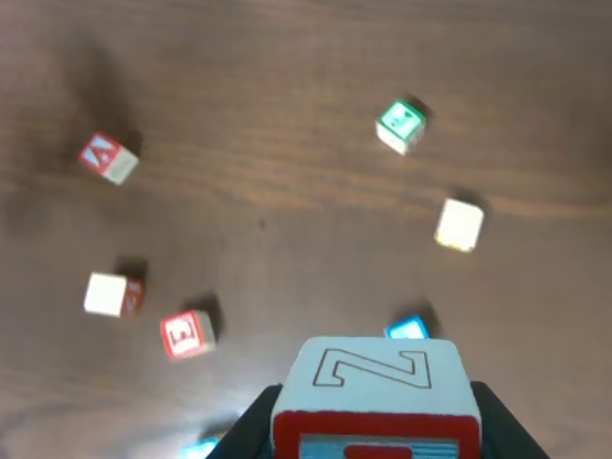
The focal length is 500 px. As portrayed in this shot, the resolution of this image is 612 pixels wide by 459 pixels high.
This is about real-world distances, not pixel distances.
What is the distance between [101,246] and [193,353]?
13.9 centimetres

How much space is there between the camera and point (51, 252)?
1.561 feet

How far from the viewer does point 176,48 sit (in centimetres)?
50.4

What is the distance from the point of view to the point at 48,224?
1.582 ft

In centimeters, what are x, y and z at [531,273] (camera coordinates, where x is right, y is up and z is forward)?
(19.3, -3.8, 40.3)

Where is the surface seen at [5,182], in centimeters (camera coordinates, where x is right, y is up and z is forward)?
(-27.9, 4.4, 49.9)

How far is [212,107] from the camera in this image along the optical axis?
483mm

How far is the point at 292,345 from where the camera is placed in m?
0.423

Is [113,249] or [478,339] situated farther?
[113,249]

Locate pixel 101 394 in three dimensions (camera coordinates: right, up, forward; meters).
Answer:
(-0.172, -0.140, 0.440)

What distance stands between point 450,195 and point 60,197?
35.8 cm

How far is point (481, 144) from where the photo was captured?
435mm

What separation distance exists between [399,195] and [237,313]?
174mm

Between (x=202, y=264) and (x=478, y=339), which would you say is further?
(x=202, y=264)

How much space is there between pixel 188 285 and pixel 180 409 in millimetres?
104

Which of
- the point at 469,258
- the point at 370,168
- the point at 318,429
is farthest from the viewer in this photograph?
the point at 370,168

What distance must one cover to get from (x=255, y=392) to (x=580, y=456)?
0.269 m

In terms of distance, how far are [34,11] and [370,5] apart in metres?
0.339

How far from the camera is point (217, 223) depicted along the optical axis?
457 millimetres

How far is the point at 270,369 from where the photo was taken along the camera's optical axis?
421 mm

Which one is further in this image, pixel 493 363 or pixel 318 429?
pixel 493 363

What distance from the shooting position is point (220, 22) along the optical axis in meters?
0.503

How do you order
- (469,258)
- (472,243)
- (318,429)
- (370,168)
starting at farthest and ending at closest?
(370,168) → (469,258) → (472,243) → (318,429)
